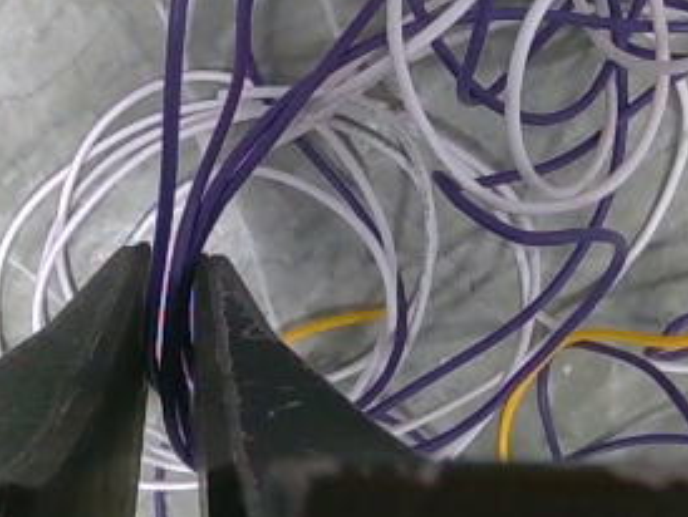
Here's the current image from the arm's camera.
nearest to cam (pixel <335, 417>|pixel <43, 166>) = pixel <335, 417>
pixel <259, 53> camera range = 18 cm
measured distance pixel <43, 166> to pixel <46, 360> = 10 cm
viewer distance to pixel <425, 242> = 20 cm
